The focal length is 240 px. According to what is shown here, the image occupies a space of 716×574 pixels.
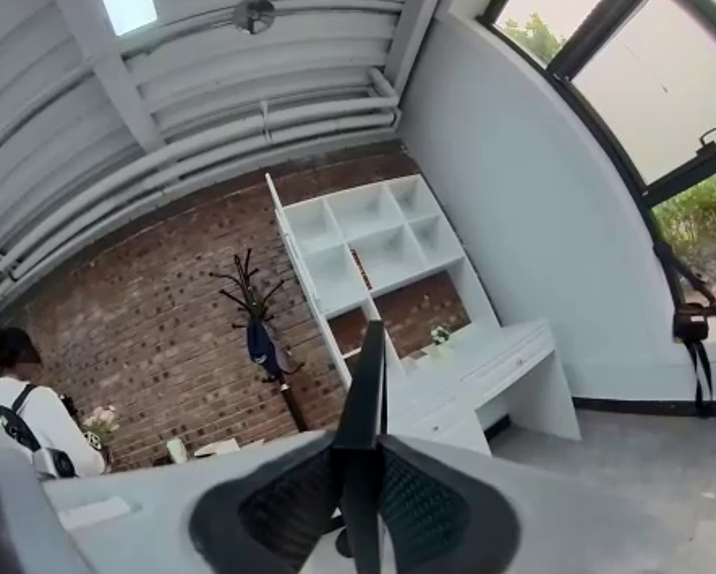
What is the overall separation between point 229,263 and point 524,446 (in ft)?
7.601

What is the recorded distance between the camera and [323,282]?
1.542 meters

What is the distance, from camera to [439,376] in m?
1.057

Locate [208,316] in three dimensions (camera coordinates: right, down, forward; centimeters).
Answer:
(-96.6, 17.6, 142.4)

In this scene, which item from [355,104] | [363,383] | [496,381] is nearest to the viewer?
[363,383]

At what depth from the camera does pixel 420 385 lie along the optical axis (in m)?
1.056

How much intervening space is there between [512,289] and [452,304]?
0.441 meters

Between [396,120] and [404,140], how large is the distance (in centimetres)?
23.5

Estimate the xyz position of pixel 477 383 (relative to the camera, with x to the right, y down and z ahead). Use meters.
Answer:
(0.504, 0.396, 0.921)

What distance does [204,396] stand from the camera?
50.33 inches

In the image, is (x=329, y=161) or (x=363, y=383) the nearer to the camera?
(x=363, y=383)

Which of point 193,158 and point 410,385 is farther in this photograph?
point 193,158

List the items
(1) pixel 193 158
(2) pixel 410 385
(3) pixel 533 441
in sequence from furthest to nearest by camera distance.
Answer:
1. (1) pixel 193 158
2. (3) pixel 533 441
3. (2) pixel 410 385

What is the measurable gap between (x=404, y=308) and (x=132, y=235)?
2.128m

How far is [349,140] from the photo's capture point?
2003 millimetres

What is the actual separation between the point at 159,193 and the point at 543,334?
257.3cm

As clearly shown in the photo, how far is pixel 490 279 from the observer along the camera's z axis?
5.711 feet

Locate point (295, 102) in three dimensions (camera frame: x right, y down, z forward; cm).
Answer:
(-49.5, -150.5, 174.9)

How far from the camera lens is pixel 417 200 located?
1.757 metres

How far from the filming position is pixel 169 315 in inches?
54.28

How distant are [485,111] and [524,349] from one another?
1.420 m

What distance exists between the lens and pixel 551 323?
1321 mm

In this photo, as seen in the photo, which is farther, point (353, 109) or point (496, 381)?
point (353, 109)
